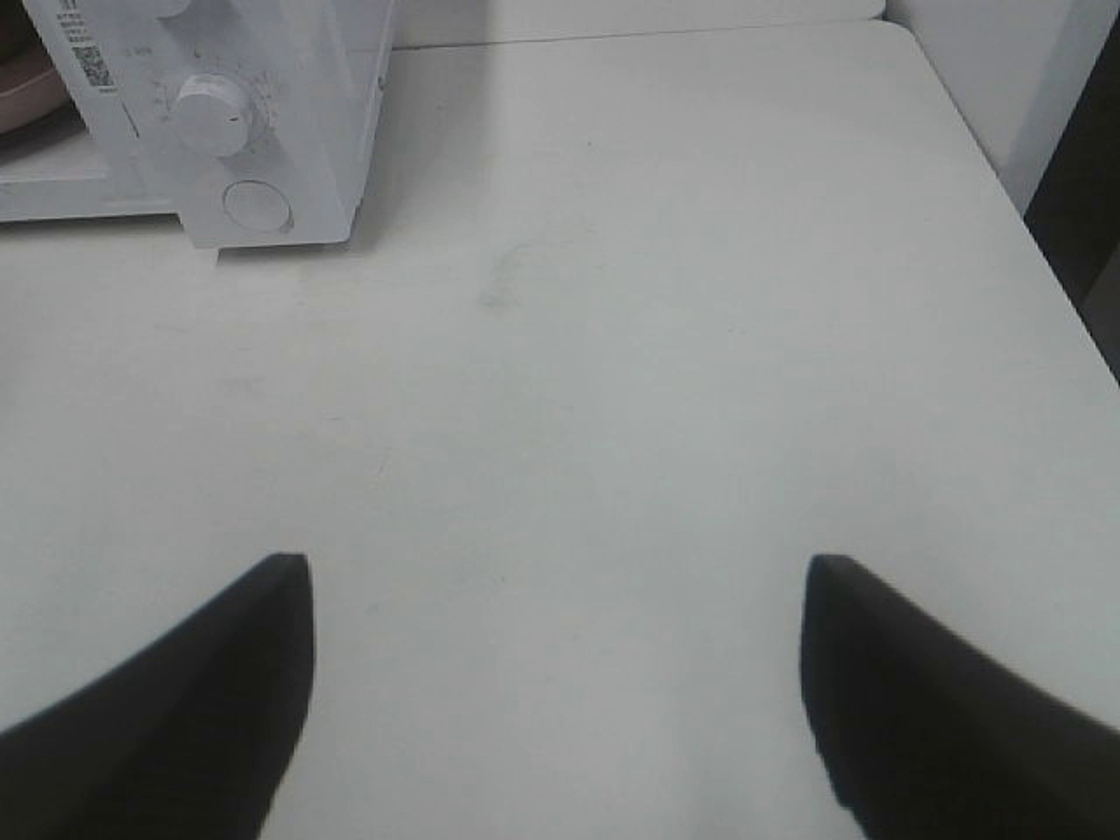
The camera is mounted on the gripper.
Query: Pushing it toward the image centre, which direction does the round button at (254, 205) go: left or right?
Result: right
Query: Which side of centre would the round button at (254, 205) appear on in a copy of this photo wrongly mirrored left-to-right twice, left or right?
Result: left
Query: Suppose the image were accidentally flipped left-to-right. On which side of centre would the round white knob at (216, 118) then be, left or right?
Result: right
